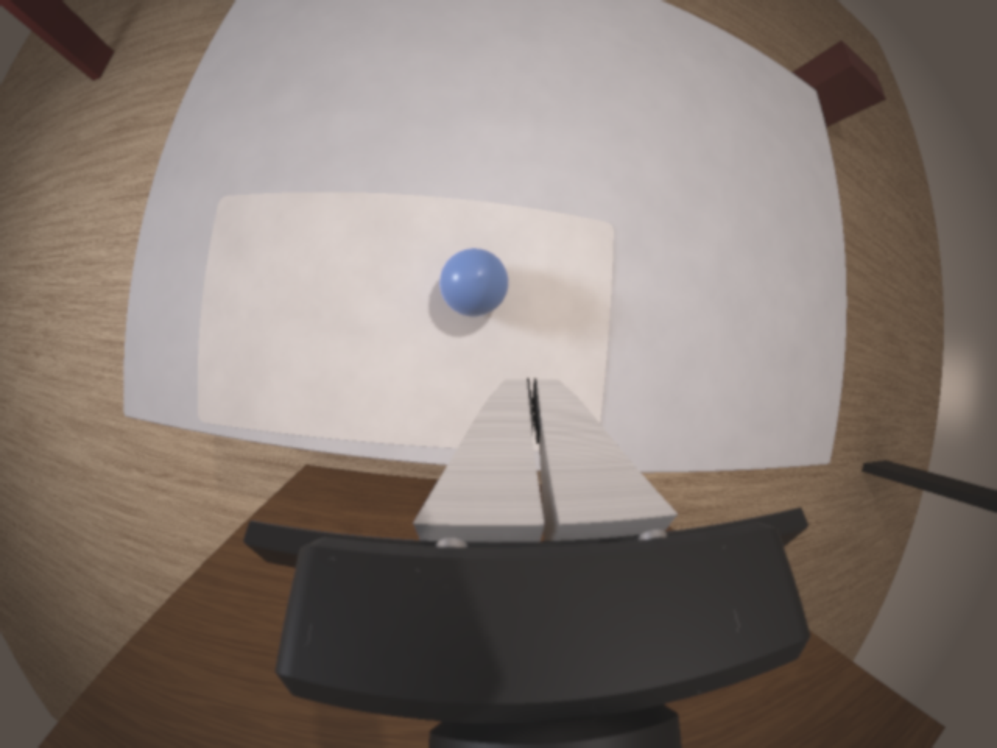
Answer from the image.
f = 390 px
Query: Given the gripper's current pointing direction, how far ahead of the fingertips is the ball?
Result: Roughly 0.222 m
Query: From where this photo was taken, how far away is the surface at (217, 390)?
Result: Roughly 0.360 m
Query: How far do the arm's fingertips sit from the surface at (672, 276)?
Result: Roughly 0.405 m
